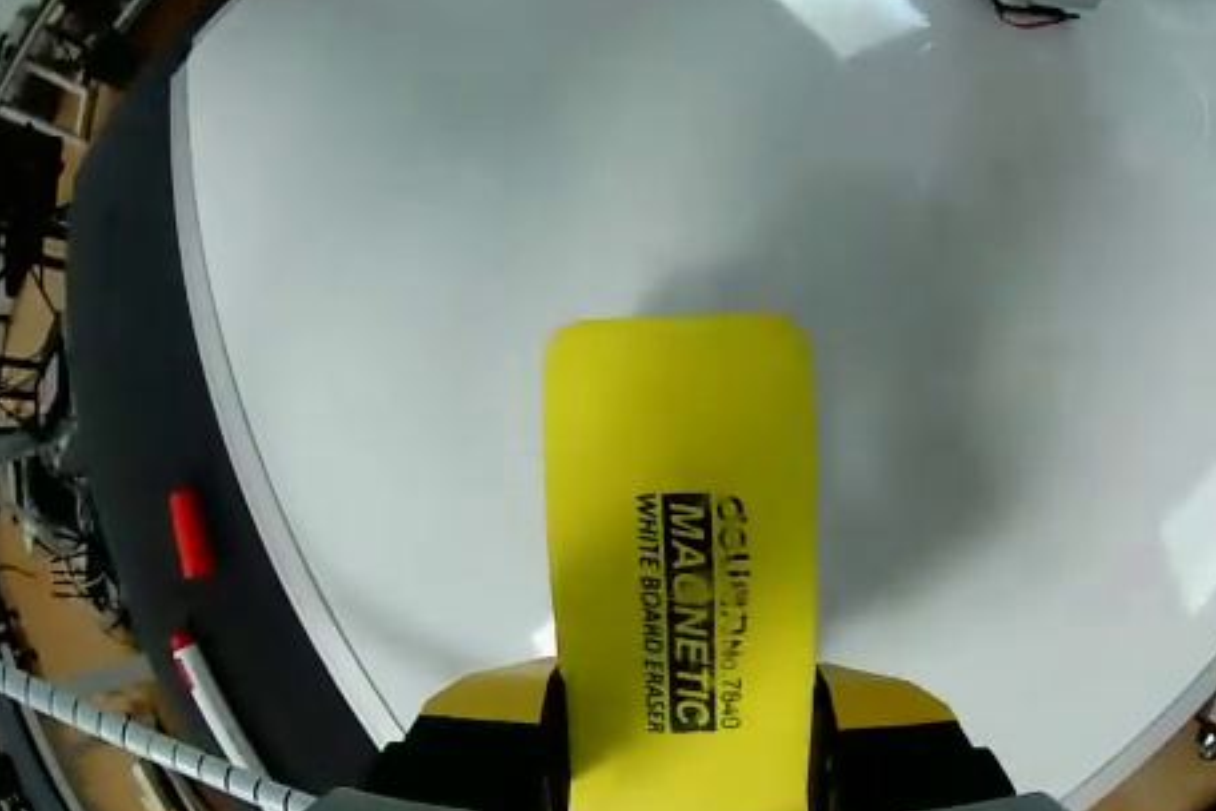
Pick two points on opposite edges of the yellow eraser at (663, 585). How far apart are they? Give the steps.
True size ≈ 4.3 cm
Edge pixels: (553, 585), (814, 585)
Size in pixels = 814 − 553 = 261 px
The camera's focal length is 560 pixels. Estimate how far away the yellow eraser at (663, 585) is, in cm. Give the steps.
Distance = focal length × true size / size in pixels = 560 × 4.3 / 261 = 9.2 cm
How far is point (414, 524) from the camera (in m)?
0.159
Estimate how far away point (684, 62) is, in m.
0.156
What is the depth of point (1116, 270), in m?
0.141
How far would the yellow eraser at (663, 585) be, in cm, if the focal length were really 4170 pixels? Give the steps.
Distance = focal length × true size / size in pixels = 4170 × 4.3 / 261 = 68.7 cm
